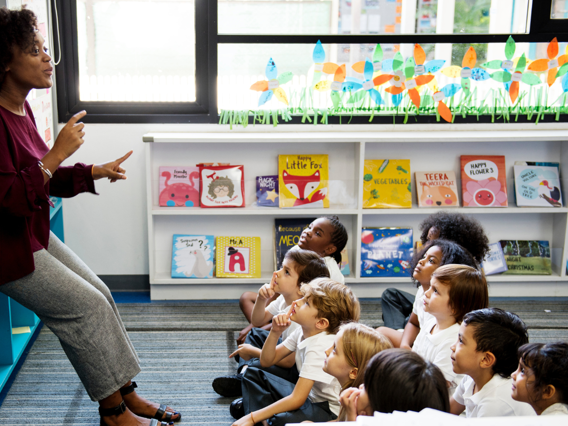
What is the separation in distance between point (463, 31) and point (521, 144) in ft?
2.43

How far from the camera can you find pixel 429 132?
3.27m

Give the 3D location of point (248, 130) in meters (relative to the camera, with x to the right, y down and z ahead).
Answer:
(-0.20, -0.47, 3.23)

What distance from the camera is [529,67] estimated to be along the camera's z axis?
10.7ft

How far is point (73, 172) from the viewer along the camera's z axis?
6.74 feet

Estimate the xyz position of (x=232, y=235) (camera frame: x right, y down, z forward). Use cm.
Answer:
(-30, 13, 330)

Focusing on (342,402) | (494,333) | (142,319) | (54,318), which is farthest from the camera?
(142,319)

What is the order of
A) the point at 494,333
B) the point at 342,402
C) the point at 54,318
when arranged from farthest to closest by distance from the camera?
1. the point at 54,318
2. the point at 494,333
3. the point at 342,402

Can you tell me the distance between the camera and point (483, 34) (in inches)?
129

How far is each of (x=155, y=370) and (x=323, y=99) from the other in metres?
1.74

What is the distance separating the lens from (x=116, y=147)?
318 cm

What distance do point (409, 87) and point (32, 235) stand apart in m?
2.24

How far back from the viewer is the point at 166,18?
10.3 ft

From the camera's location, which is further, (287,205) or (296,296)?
(287,205)

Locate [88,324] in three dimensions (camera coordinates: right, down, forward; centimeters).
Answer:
(-64, 36, 181)

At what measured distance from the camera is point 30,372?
2.35 meters

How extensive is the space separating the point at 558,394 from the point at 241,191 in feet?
6.88

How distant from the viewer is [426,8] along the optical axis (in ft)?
10.6

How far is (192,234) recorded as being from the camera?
328 cm

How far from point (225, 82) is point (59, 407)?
1.93 metres

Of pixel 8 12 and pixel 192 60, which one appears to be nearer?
pixel 8 12

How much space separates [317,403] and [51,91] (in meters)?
2.27
